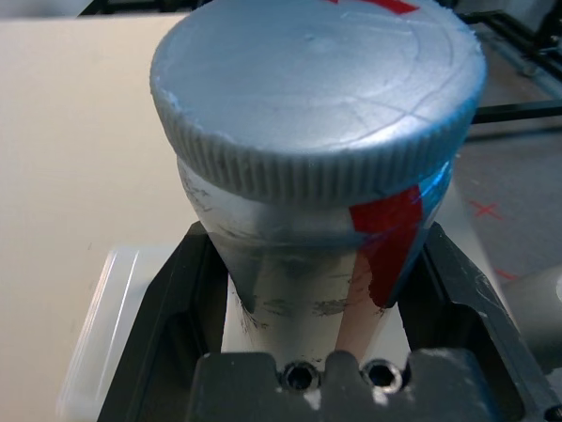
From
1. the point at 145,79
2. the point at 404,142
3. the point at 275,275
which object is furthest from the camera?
the point at 145,79

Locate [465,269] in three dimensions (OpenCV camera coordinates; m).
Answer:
(0.043, 0.014, 0.086)

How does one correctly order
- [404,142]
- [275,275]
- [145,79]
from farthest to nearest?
[145,79] → [275,275] → [404,142]

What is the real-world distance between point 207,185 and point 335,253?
2.6 cm

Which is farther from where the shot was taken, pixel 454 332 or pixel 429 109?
pixel 454 332

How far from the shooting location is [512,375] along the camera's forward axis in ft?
0.212

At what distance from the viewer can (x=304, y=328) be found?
92mm

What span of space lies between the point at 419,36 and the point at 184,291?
70 millimetres

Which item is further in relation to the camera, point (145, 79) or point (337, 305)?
point (145, 79)

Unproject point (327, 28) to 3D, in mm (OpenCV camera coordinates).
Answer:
(8, -33, 67)

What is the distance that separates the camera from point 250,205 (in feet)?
0.201

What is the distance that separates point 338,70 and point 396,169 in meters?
0.019

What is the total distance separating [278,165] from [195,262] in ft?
0.156

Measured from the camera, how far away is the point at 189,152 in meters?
0.059

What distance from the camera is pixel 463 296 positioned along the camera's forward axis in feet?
0.262

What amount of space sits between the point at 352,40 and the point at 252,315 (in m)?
0.070

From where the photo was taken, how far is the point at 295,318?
88 mm

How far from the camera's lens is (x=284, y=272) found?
0.074 m

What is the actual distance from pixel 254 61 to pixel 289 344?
7.3cm

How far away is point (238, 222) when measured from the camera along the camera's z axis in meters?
0.066

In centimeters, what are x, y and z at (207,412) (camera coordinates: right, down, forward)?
(-1.1, 3.0, 5.6)

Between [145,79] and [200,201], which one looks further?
[145,79]

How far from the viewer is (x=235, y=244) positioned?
2.88 inches
